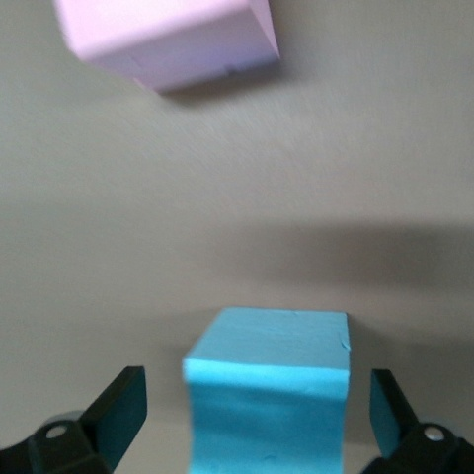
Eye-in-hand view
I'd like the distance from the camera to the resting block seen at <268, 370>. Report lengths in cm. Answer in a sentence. It's 14.6 cm away.
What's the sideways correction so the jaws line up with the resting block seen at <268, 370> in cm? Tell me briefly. Looks like 0.3 cm right.
